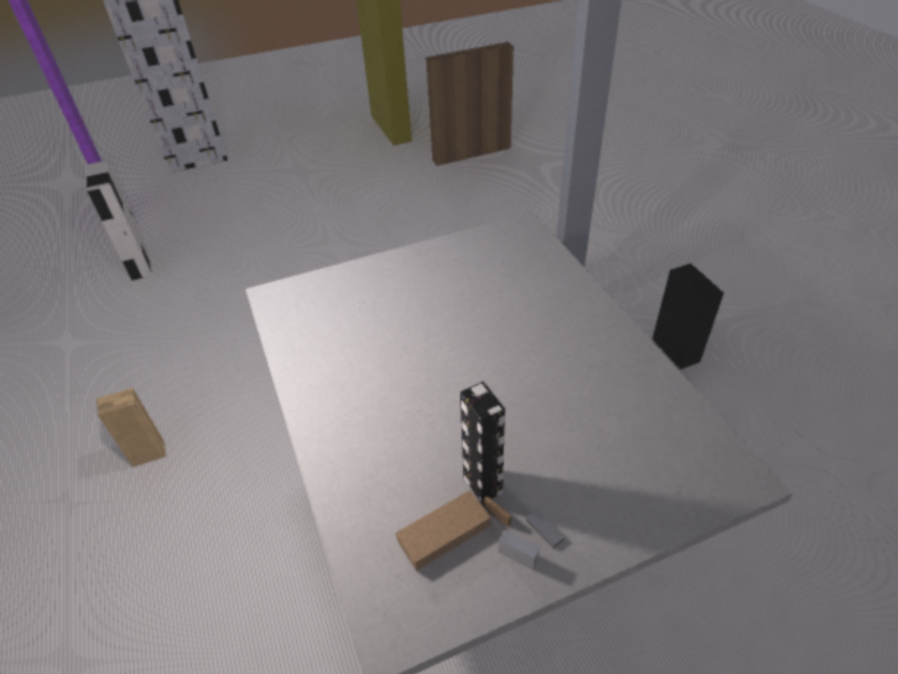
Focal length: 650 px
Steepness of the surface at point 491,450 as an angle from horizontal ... 90 deg
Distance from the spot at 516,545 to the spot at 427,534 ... 15.8 cm
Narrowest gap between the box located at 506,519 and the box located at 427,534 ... 1.1 cm
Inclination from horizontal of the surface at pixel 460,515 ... 0 deg
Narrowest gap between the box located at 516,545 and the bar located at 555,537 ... 3.3 cm
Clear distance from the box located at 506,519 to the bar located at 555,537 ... 2.7 cm
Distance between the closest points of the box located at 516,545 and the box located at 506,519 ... 2.9 cm
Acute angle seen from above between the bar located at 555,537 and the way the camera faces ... 35 deg
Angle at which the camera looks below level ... 44 deg
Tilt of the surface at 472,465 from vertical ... 0 deg
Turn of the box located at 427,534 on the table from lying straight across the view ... 32 deg
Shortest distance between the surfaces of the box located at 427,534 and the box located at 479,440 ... 1.1 cm
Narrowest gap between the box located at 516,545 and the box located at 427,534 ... 3.9 cm
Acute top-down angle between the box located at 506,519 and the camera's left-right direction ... 45 deg
